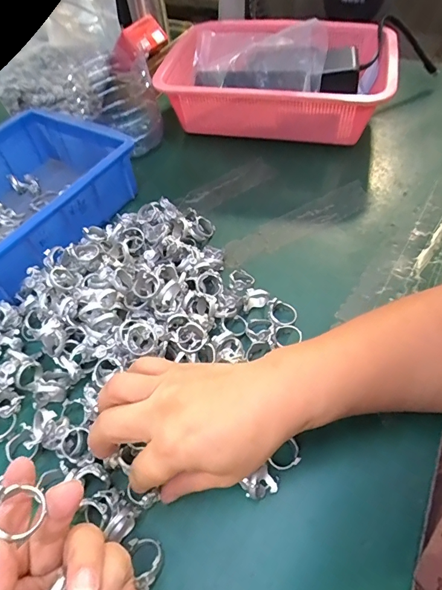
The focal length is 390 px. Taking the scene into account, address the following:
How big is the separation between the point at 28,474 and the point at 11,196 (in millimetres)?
392

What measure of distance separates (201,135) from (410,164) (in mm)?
279

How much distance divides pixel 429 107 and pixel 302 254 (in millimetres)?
354

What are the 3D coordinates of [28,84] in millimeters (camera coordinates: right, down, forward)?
(-244, -267, 501)

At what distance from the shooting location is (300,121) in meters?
0.487

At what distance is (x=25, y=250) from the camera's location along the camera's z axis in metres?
0.378

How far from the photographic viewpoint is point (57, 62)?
52.9cm

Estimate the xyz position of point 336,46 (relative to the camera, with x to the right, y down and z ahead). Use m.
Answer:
(0.167, -0.357, 0.569)

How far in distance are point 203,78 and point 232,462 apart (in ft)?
1.617

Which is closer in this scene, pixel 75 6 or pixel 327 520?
pixel 327 520

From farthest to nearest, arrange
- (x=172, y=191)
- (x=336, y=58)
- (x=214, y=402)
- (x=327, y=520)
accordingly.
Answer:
(x=336, y=58) → (x=172, y=191) → (x=327, y=520) → (x=214, y=402)

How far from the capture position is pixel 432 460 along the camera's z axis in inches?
11.33

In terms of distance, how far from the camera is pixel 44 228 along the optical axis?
392 mm

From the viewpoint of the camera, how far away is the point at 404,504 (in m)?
0.268

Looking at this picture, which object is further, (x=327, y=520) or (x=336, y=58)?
(x=336, y=58)

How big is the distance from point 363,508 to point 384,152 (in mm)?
427

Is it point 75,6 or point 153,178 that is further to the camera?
point 75,6

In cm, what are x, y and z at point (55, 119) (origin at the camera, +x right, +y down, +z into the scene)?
(-20.2, -21.4, 48.4)

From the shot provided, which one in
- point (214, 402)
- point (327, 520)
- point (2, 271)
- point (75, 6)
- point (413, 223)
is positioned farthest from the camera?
point (75, 6)

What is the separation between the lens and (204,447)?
0.738 feet

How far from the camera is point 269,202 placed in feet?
1.535

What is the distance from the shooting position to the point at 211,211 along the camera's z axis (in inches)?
18.09
